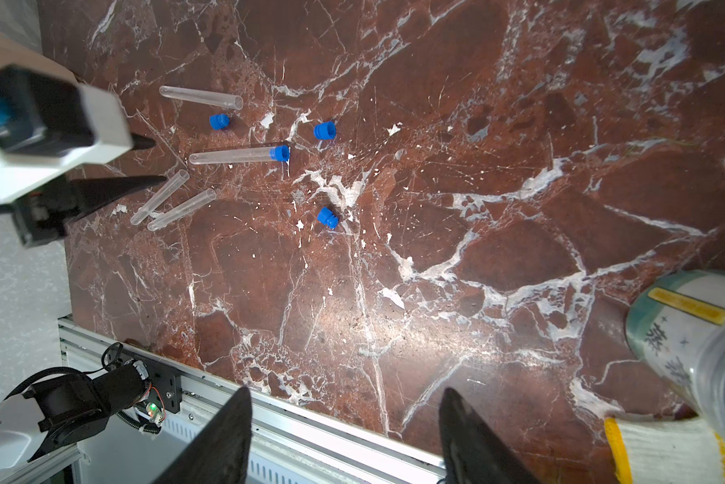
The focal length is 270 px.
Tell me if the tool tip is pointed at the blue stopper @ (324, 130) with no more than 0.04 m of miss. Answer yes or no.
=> No.
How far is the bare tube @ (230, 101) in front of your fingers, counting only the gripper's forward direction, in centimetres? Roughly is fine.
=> Roughly 31 cm.
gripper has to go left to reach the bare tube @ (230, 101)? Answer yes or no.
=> Yes.
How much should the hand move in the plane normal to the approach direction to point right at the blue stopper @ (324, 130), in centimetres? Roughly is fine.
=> Shift 2 cm to the left and 6 cm up.
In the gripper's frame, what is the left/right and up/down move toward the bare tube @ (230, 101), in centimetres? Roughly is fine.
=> To line the gripper up with the bare tube @ (230, 101) in its own frame, it should move 14 cm to the left and 8 cm up.
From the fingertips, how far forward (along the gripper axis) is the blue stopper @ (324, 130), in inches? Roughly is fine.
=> Roughly 9 in ahead of the tips.
